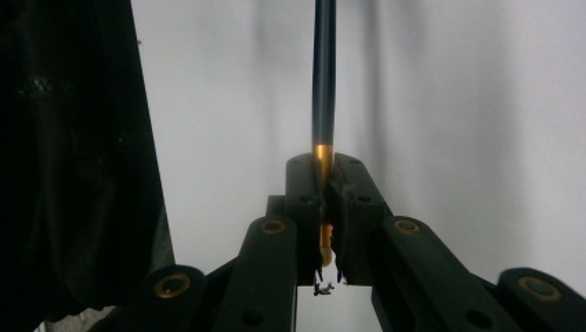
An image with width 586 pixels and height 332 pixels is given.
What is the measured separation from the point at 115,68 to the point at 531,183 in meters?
0.27

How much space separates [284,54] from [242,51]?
26mm

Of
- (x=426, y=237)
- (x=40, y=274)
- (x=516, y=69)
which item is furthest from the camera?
(x=40, y=274)

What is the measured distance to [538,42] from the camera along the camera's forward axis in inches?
6.55

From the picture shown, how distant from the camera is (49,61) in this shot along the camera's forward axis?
0.18 m

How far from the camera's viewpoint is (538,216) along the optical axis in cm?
17.3

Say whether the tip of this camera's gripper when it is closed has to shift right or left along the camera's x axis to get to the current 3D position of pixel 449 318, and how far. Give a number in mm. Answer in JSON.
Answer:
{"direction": "right", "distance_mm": 16}

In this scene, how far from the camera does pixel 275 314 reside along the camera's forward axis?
0.05 m

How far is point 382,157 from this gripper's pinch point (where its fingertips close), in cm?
8.4

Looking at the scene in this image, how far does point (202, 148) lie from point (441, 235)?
0.16 meters

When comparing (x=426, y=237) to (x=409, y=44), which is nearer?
(x=426, y=237)

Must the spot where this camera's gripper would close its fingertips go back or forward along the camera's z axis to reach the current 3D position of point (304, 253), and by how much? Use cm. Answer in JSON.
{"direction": "back", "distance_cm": 3.6}

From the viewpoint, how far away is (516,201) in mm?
174

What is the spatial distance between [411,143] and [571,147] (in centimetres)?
8.7

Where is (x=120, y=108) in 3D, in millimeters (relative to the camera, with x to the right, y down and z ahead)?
(-115, -38, 201)

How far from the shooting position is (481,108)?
172mm

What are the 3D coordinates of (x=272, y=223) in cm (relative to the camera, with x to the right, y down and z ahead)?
(-0.5, 1.4, 7.2)

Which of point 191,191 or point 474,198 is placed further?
point 191,191

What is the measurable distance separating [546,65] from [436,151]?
2.95 inches

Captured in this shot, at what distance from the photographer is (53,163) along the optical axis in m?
0.18

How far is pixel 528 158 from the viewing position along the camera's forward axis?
171 millimetres

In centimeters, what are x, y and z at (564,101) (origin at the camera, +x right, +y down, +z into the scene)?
(15.2, -3.6, 16.7)

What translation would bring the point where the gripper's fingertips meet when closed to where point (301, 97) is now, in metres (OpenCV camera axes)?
(-0.003, -0.048, 0.073)

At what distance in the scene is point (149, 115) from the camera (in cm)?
20.0

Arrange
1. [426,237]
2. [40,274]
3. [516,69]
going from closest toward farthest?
1. [426,237]
2. [516,69]
3. [40,274]

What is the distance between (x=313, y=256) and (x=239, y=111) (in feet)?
0.44

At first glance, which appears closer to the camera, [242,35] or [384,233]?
[384,233]
